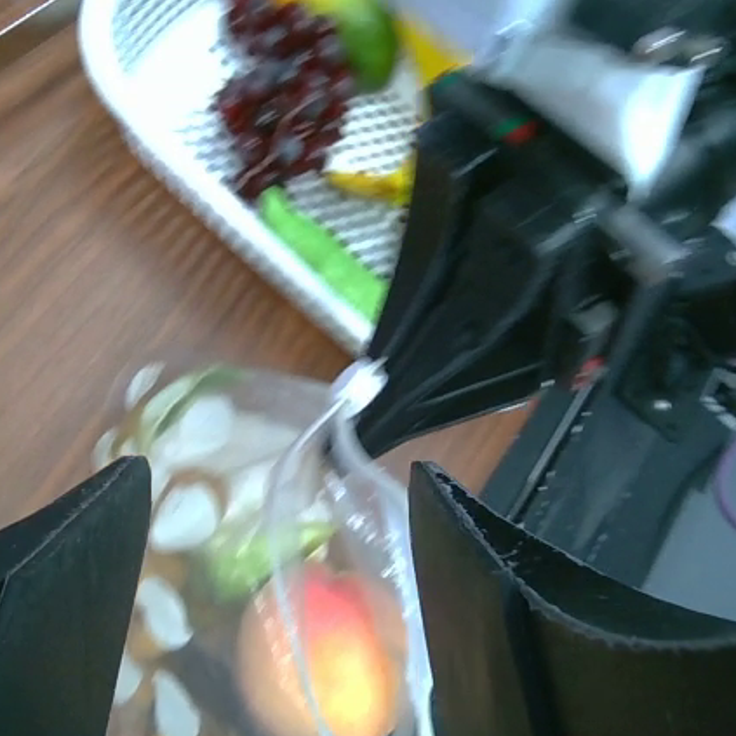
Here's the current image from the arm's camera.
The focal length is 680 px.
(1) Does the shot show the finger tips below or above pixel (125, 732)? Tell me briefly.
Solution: The finger tips appear above pixel (125, 732) in the shot.
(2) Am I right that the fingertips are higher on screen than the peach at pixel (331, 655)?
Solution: Yes.
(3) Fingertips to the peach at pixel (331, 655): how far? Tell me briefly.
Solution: Right now, the peach at pixel (331, 655) is 133 mm from the gripper tips.
